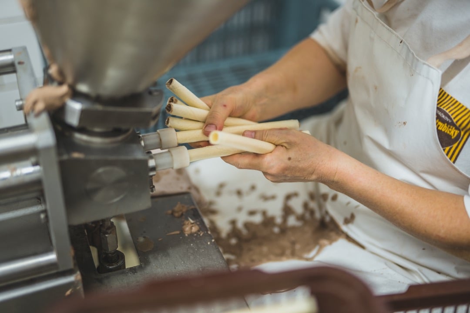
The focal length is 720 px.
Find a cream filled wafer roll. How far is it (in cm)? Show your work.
Pixel: (235, 130)
Opposite edges: (177, 137), (298, 122)
Span in pixels = √((298 − 177)² + (137 − 122)²) = 122 px
Physical span ≈ 15.2 cm
Distance = focal length × physical span ÷ span in pixels = 720 × 15.2 ÷ 122 = 89.7 cm
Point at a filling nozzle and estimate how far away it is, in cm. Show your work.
Pixel: (159, 139)
Opposite edges: (140, 142), (176, 136)
Span in pixels = √((176 − 140)² + (142 − 136)²) = 36 px
Physical span ≈ 4.1 cm
Distance = focal length × physical span ÷ span in pixels = 720 × 4.1 ÷ 36 = 82.0 cm
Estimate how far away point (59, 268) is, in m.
0.742
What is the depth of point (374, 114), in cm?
97.2
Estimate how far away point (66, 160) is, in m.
0.690
